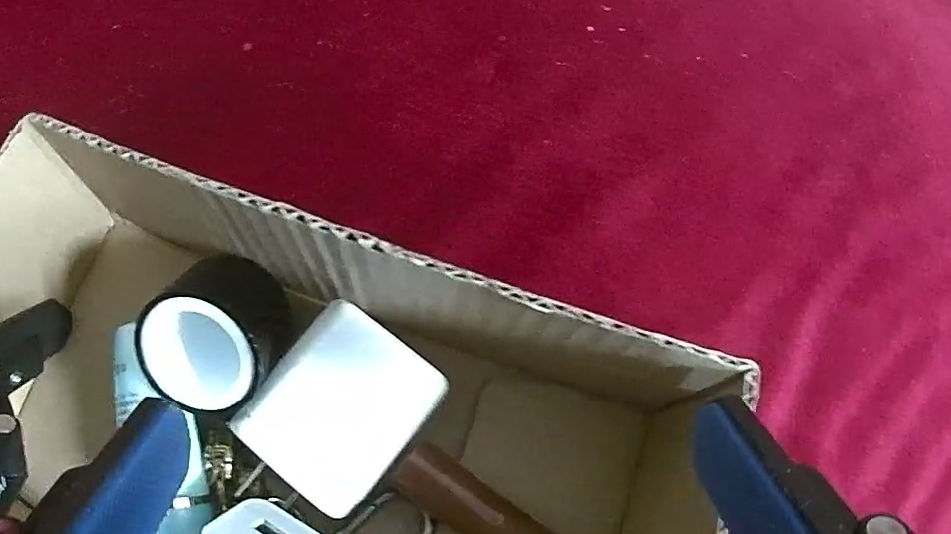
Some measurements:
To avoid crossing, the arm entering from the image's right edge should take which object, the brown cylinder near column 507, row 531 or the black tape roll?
the brown cylinder
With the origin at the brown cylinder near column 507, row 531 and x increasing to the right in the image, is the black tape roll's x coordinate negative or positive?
negative
